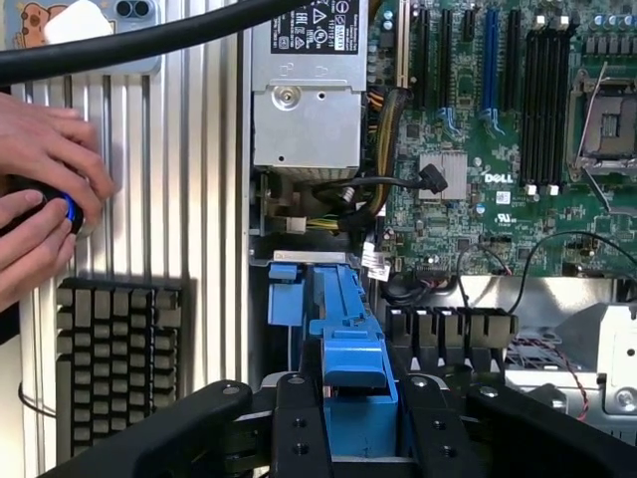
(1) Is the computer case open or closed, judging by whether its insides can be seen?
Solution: Open
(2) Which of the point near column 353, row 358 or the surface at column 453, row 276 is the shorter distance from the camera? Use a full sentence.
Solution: Of the point near column 353, row 358 and the surface at column 453, row 276, the one in front from the camera's view is the point near column 353, row 358.
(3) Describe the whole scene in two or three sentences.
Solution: A computer's insides are on show, with a green circuit board, a metal power supply and blue plastic parts, and dark gripper jaws reach in from the bottom edge. To the left, a person's hands rest over a ridged metallic surface near a dark keyboard. A thick black cable crosses the top left of the view, near a phone in a decorated case.
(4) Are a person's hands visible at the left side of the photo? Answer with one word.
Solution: Yes
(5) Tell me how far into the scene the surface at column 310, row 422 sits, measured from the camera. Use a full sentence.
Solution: The surface at column 310, row 422 lies at roughly 8.6cm from the camera.
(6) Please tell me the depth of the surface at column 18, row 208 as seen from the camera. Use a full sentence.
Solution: In camera coordinates, the surface at column 18, row 208 has a depth of 32.4cm.
